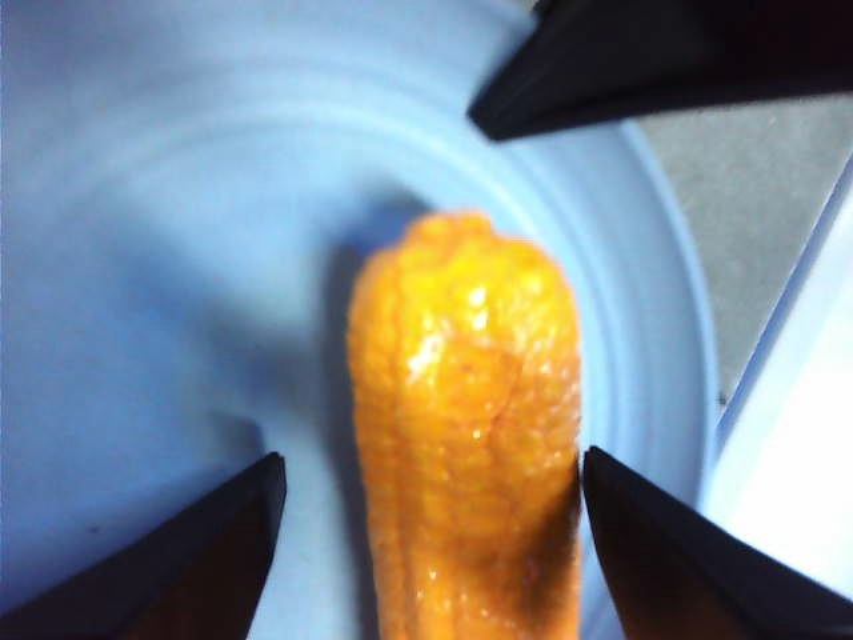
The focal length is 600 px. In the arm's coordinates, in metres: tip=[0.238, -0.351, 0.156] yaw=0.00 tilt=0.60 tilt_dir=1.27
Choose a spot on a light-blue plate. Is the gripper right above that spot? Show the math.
Light-blue plate: at (208, 156)
Where the gripper would land: (441, 466)
Error right in the image ~ -0.055 m
Error up in the image ~ 0.078 m
Image right, in the arm's axes = (cos(yaw), sin(yaw)) = (cos(0.00), sin(0.00)) = (1.000, 0.000)
Image up, in the arm's axes = (-sin(yaw), cos(yaw)) = (0.000, 1.000)
Move = error right * image right + error up * image up = -0.055 * (1.000, 0.000) + 0.078 * (0.000, 1.000) = (-0.055, 0.078) m
Target = tip + move = (0.238, -0.351) + (-0.055, 0.078) = (0.183, -0.273) m
Distance to move = sqrt((-0.055)**2 + 0.078**2) = 0.095 m
Lined up (within 0.02 m)? 0.095 >= 0.02, so no
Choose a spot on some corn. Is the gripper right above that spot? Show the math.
Corn: at (463, 336)
Where the gripper would land: (441, 466)
Error right in the image ~ 0.000 m
Error up in the image ~ 0.024 m
Image right, in the arm's axes = (cos(yaw), sin(yaw)) = (cos(0.00), sin(0.00)) = (1.000, 0.000)
Image up, in the arm's axes = (-sin(yaw), cos(yaw)) = (0.000, 1.000)
Move = error right * image right + error up * image up = 0.000 * (1.000, 0.000) + 0.024 * (0.000, 1.000) = (0.000, 0.024) m
Target = tip + move = (0.238, -0.351) + (0.000, 0.024) = (0.238, -0.327) m
Distance to move = sqrt(0.000**2 + 0.024**2) = 0.024 m
Lined up (within 0.02 m)? 0.024 >= 0.02, so no
